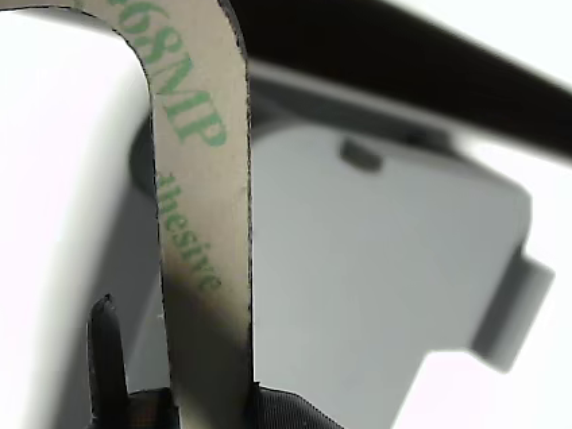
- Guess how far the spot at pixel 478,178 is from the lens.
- 38.0 cm
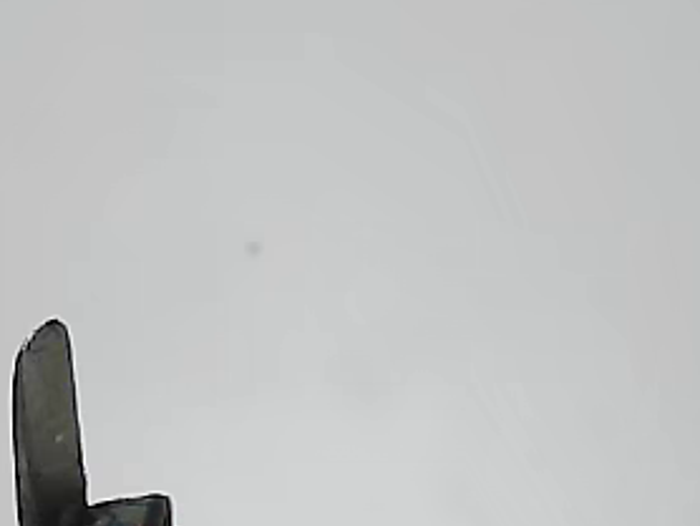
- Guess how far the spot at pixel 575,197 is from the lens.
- 31.3 cm
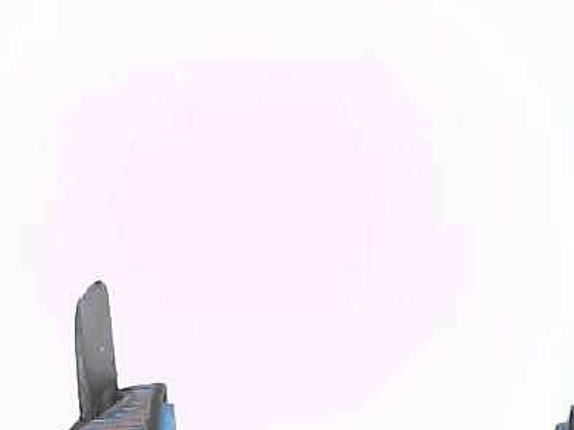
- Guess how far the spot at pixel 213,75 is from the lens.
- 34.2 cm
